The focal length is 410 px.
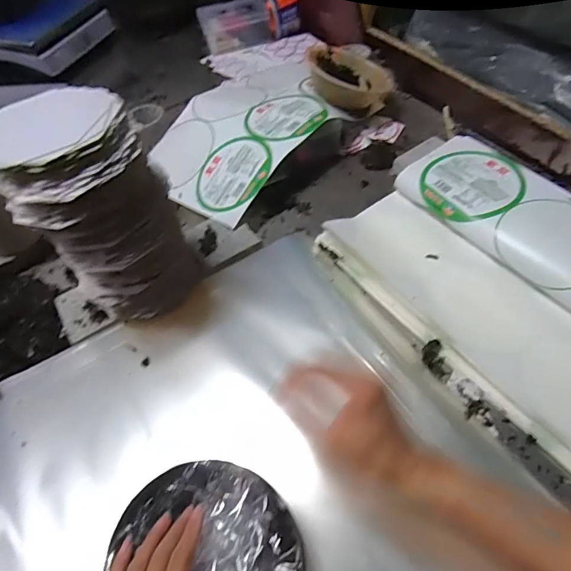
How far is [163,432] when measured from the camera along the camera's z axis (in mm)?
532

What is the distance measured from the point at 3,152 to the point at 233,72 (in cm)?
76.4

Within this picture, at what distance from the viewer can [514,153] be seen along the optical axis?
2.597 ft

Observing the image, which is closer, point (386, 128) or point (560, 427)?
point (560, 427)

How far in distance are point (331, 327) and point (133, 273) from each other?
283 mm

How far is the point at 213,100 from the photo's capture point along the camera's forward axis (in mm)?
890

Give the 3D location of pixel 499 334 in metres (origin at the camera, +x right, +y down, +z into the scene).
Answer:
(0.288, 0.066, 0.551)

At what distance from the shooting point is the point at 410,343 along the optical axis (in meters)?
0.571

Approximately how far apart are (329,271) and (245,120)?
0.362 metres

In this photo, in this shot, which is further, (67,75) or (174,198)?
(67,75)

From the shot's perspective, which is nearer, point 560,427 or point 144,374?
point 560,427

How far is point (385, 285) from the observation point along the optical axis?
62.3 cm

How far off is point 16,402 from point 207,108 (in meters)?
0.647

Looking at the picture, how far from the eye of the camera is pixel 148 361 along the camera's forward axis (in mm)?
573

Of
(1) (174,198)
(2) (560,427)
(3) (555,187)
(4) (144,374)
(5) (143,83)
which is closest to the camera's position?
(2) (560,427)

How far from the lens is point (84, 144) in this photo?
0.412m

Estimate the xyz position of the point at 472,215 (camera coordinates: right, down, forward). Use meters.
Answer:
(0.294, -0.109, 0.646)

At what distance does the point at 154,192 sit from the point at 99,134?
3.78 inches

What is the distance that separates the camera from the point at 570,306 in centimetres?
54.3

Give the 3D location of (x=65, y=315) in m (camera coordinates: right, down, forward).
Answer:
(-0.335, 0.046, 0.634)

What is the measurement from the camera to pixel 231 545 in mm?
396

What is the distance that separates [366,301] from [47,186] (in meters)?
0.431

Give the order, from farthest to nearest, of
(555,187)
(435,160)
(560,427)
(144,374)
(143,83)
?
(143,83) > (435,160) > (555,187) > (144,374) > (560,427)
